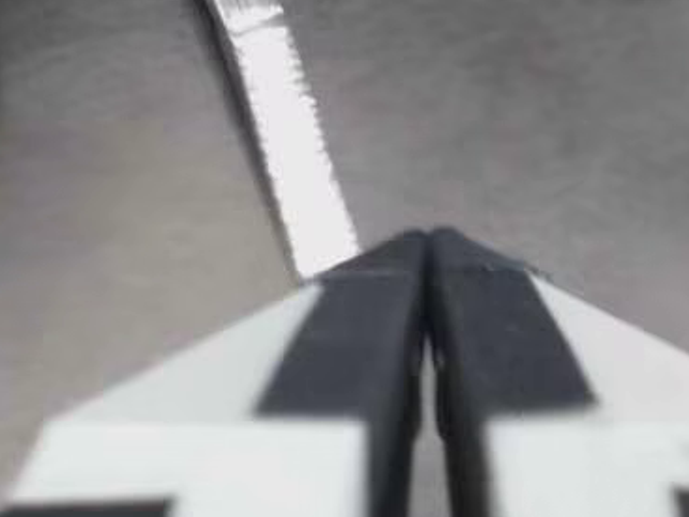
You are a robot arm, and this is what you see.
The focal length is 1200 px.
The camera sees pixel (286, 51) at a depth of 24.7 cm.
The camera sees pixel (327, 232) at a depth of 26.1 cm.
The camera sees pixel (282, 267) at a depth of 25.9 cm.
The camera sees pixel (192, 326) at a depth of 25.1 cm.
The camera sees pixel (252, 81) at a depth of 24.4 cm.
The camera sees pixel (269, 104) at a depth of 24.7 cm.
